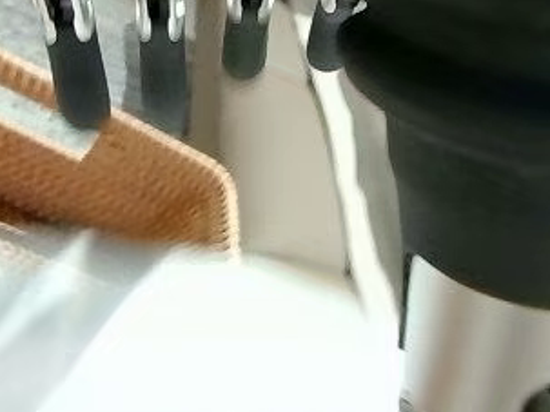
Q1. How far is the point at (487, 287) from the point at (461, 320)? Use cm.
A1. 0.6 cm.

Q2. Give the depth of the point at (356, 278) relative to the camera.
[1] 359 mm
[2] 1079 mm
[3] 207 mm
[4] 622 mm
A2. 1

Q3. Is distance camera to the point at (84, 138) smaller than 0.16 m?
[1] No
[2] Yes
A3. 1

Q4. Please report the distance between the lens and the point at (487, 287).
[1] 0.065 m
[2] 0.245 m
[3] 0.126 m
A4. 1

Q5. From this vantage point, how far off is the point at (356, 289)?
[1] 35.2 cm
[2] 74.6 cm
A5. 1

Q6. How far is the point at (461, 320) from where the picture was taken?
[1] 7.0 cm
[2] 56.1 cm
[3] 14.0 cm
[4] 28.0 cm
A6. 1

